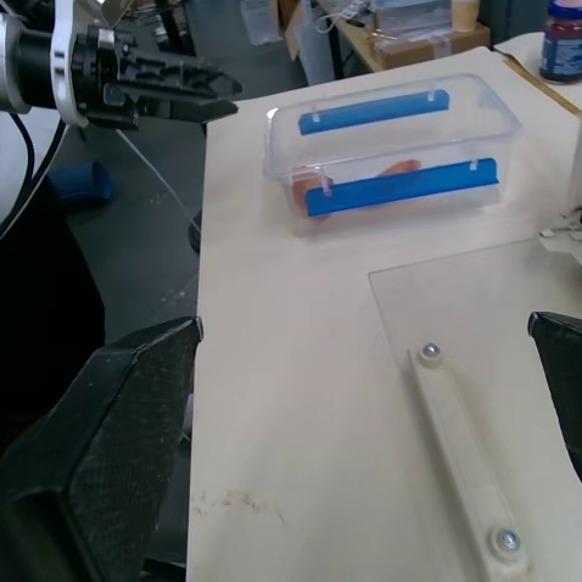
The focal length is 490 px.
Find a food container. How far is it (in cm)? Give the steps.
Position in the image: (418, 149)
Edges: (267, 175), (514, 134)
Span in pixels = √((514 − 267)² + (175 − 134)²) = 250 px
True span ≈ 18.8 cm
Depth = focal length × true span ÷ span in pixels = 490 × 18.8 ÷ 250 = 36.8 cm
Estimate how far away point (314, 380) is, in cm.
30.3
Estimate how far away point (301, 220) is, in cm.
43.0
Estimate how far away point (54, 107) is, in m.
0.337
